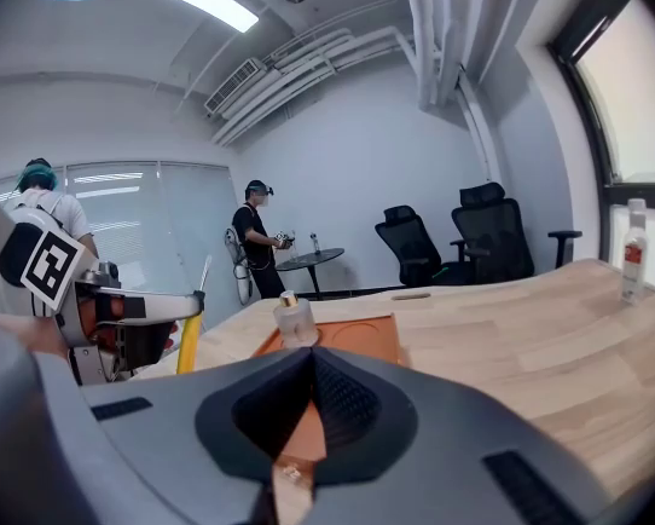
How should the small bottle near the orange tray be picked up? Gently, by its sides, keeping it upright.
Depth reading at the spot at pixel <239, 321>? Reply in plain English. The image puts the spot at pixel <239, 321> at a depth of 0.66 m.
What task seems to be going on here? Handling a small bottle at an orange tray.
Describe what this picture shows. A gripper's camera looks over a wooden table with a small bottle and an orange tray on it, in a white room with two black office chairs and two people in the background.
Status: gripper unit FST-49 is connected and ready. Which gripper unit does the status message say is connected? The connected gripper unit is FST-49.
